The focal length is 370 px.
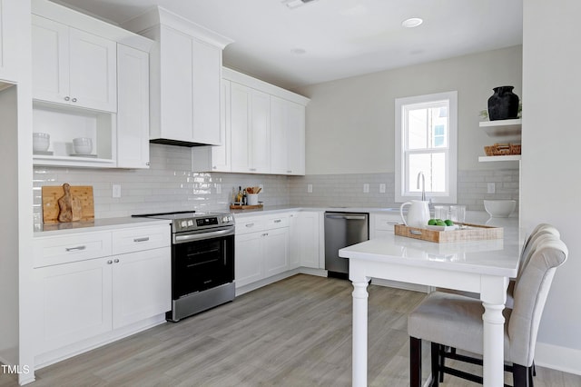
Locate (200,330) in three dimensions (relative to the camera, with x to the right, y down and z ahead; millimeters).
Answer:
(-729, 1103, 2975)

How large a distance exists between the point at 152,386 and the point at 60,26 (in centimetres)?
255

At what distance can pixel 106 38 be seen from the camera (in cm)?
298

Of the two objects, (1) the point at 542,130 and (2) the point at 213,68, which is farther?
(2) the point at 213,68

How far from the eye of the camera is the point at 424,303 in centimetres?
185

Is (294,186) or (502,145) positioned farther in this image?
(294,186)

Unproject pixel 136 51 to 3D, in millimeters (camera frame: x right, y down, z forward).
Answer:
(-1331, -1229, 3189)

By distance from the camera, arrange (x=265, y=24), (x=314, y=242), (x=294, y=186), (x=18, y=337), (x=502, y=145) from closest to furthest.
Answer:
(x=18, y=337) → (x=502, y=145) → (x=265, y=24) → (x=314, y=242) → (x=294, y=186)

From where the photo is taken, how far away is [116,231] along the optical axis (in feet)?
8.96

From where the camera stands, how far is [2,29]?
84.5 inches

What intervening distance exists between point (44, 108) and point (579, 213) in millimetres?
3872

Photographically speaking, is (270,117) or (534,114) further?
(270,117)

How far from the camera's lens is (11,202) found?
89.8 inches

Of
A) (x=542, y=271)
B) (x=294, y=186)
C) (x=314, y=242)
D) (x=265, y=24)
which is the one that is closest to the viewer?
(x=542, y=271)

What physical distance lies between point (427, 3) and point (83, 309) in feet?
11.6

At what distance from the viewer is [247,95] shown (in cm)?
441

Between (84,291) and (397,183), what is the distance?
11.9ft

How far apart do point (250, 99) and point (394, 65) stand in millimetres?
1859

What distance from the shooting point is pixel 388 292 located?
404 centimetres

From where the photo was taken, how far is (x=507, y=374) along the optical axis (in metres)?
2.30

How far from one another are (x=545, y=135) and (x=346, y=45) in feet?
7.41

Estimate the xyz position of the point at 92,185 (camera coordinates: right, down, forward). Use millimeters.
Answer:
(-1707, -66, 3172)

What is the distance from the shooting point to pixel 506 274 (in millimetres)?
1326
